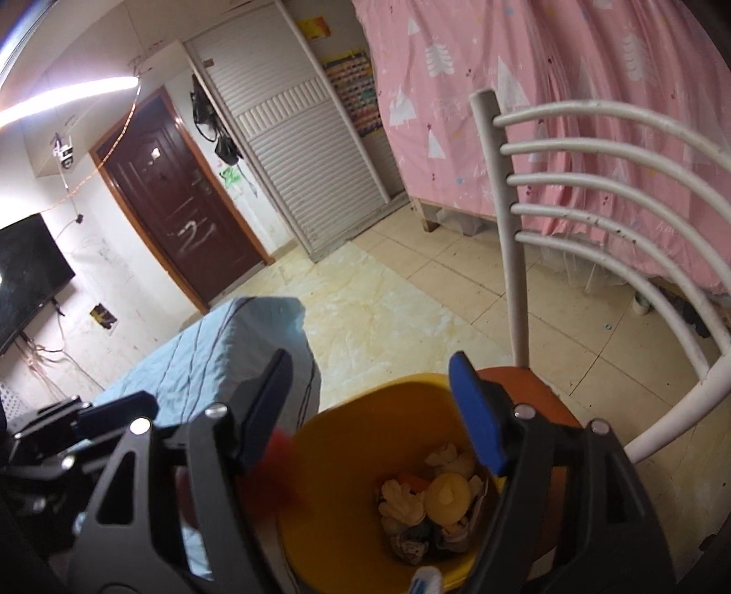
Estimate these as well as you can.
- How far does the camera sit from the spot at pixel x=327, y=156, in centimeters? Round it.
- It's roughly 185 centimeters from the lens.
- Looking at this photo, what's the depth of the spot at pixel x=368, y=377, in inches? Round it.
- The camera is 44 inches from the spot at pixel x=368, y=377.
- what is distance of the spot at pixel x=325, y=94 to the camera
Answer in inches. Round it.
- Close to 65 inches.
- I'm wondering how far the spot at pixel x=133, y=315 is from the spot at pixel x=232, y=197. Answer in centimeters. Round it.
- It's about 135 centimeters.
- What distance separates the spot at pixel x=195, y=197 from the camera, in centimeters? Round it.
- The depth is 207 centimeters.
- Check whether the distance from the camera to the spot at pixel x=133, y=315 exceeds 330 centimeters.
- no
